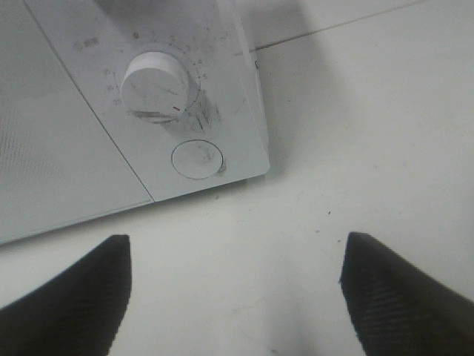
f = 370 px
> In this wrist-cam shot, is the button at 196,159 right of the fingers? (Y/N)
N
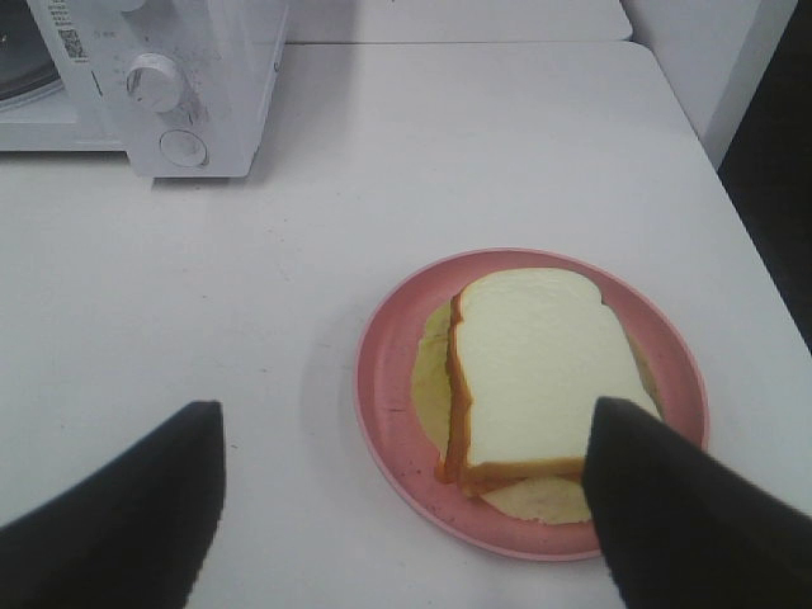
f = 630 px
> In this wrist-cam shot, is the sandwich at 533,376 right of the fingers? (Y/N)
Y
